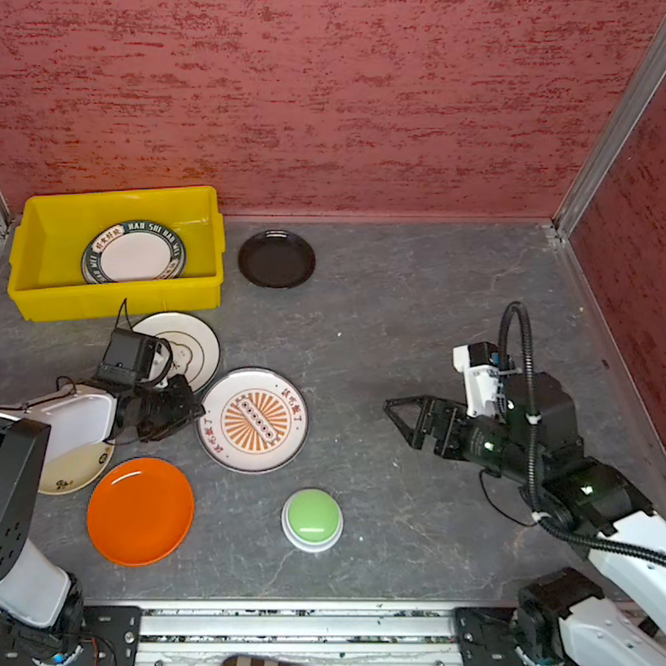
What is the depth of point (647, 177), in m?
1.042
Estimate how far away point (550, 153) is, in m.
1.160
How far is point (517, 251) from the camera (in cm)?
120.5
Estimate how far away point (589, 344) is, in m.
1.065
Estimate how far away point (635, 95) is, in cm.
103.6
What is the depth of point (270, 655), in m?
0.745
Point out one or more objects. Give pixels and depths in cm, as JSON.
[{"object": "small black dish", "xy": [274, 257], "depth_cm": 116.7}, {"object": "green push button", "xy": [312, 520], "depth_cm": 83.2}, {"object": "aluminium mounting rail", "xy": [188, 637], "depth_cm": 76.5}]
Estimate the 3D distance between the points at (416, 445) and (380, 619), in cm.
25.9
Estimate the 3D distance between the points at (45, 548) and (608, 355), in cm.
100.8
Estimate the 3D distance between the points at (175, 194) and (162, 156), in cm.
8.1
